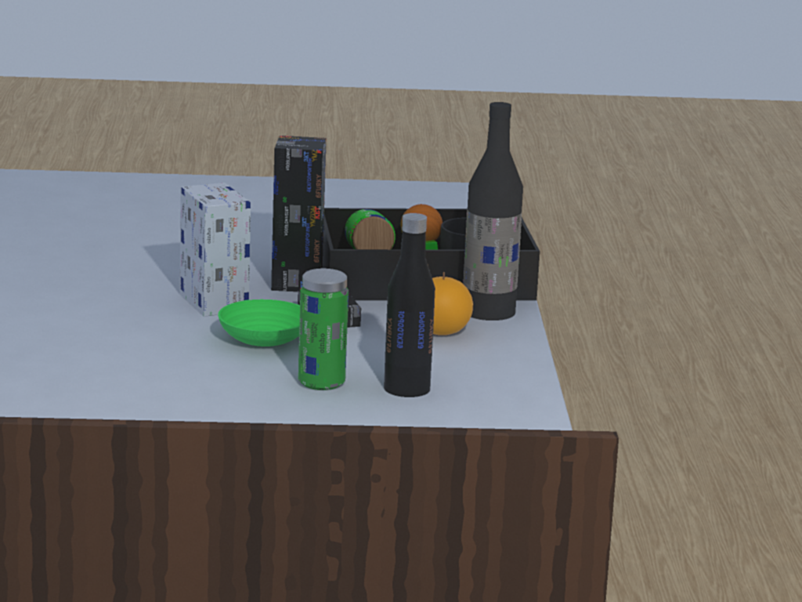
Prompt: If I'm looking through this camera, how far away is pixel [155, 165]? Answer in meters. Digits only.
Response: 6.56

Prompt: Looking at this photo, what's the depth of the bottle seen at [494, 224]? Answer in meters. Digits only.
Response: 3.04

Prompt: Could you estimate how far pixel [427, 389] is from the camera? Answer in meters. Digits only.
Response: 2.82

